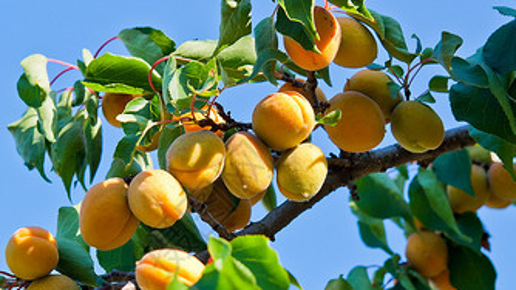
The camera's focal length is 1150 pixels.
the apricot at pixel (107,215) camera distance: 72.7 cm.
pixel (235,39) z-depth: 75.6 cm.
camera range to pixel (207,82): 74.0 cm.
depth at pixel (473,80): 71.7 cm.
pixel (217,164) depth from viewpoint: 71.3 cm.
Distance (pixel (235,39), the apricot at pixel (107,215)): 14.6 cm.
